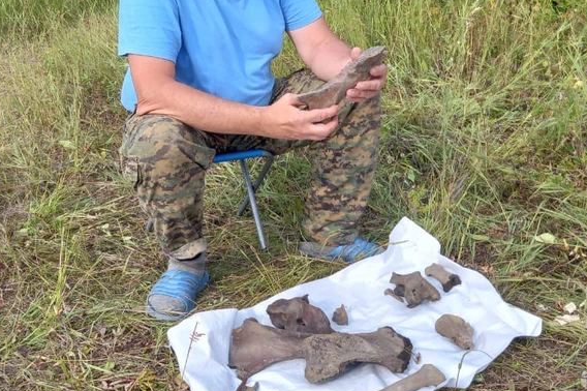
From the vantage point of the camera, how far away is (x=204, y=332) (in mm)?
2296

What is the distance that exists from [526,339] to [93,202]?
1880 millimetres

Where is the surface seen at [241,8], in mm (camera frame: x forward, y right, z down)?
(2605, -194, -696)

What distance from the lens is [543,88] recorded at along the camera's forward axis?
3765 mm

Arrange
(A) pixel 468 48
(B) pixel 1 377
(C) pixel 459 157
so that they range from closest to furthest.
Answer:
(B) pixel 1 377 → (C) pixel 459 157 → (A) pixel 468 48

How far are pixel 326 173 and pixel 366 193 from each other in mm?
180

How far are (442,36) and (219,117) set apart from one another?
83.0 inches

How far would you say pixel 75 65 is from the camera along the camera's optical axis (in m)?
4.11

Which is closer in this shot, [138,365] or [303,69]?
[138,365]

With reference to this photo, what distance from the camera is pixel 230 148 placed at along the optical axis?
2.72 m

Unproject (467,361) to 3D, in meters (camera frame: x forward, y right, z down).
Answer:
(2.32, 0.54, 0.52)

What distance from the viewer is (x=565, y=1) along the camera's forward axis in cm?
441

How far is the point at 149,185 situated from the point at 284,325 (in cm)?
66

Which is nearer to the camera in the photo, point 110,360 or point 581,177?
point 110,360

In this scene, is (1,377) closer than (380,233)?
Yes

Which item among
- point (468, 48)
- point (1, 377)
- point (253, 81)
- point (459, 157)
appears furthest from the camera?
point (468, 48)

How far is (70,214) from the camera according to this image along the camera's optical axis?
9.91 feet

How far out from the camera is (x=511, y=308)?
98.2 inches

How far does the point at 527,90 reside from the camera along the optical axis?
375 cm

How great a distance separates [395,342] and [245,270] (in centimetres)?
76

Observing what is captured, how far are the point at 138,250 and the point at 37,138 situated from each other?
3.51 feet

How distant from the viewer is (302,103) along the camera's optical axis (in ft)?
7.71

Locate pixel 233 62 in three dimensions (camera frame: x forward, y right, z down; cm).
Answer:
(262, -23, -50)
